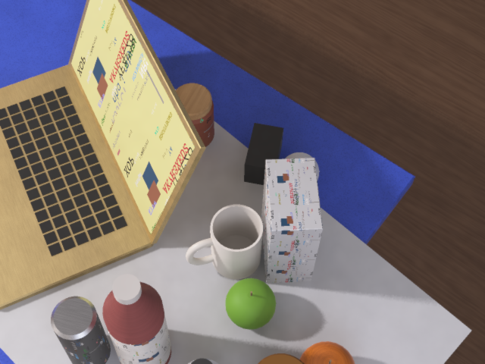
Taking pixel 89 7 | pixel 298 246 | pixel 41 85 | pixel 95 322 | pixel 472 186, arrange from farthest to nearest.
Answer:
pixel 472 186 → pixel 41 85 → pixel 89 7 → pixel 298 246 → pixel 95 322

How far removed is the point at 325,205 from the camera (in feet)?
3.810

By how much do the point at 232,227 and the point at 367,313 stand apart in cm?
21.5

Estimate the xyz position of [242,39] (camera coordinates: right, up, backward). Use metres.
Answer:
(-0.001, 0.419, -2.361)

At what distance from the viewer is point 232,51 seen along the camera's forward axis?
7.668 ft

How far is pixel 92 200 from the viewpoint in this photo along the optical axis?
1142 mm

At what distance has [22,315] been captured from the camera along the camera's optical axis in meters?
1.069

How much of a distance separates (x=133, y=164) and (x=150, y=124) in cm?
8.5

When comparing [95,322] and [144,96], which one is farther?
[144,96]

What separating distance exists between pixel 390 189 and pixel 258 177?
19.6 centimetres

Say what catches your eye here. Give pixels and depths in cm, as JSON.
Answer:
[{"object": "laptop", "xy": [90, 157], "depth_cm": 117.7}, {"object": "bottle", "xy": [136, 322], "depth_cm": 88.5}]

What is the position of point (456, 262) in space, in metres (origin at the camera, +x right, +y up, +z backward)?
(0.536, -0.202, -2.018)

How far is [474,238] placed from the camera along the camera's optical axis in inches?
80.80

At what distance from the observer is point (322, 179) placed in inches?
46.54

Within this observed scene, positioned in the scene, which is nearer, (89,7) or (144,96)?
(144,96)

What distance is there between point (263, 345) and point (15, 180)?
426 millimetres

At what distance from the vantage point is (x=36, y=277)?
3.556 ft

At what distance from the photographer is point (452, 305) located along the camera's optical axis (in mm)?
1962
